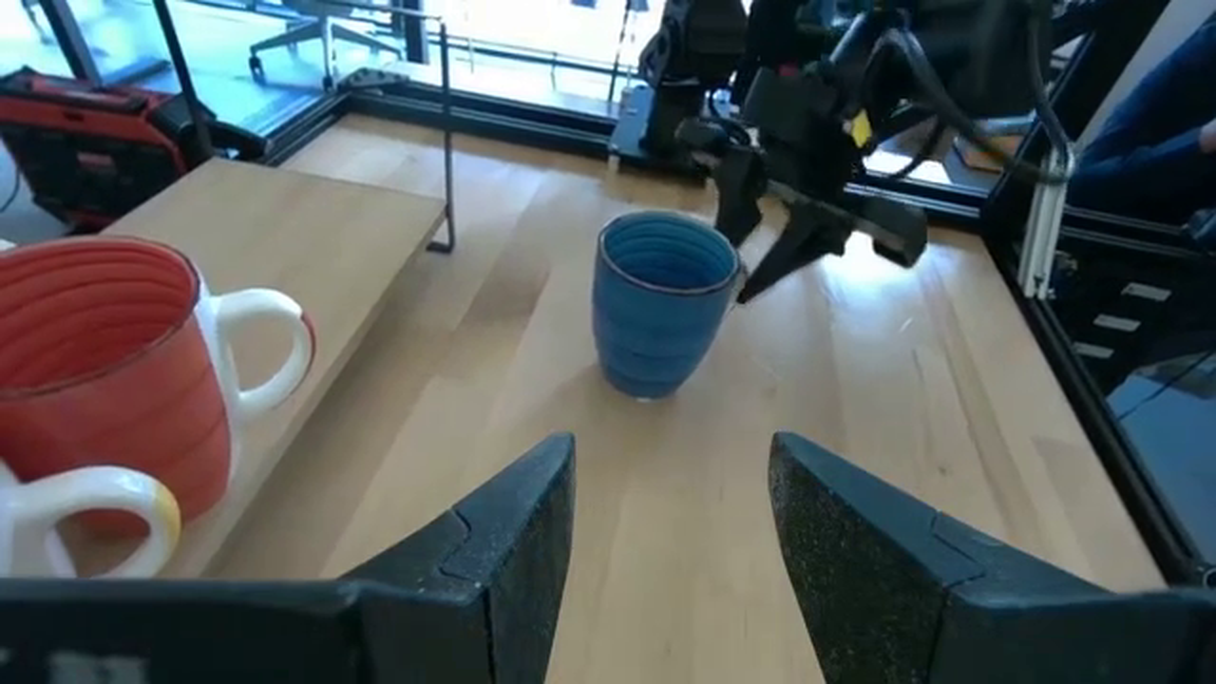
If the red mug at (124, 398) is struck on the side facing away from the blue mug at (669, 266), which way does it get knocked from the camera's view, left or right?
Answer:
right
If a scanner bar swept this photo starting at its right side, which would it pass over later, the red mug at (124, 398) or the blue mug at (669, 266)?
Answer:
the red mug
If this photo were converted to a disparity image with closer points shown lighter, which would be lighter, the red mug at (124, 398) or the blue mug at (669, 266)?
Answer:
the red mug
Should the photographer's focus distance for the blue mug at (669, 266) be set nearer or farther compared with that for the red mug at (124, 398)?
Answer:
farther
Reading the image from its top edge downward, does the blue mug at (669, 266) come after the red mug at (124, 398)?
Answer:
no
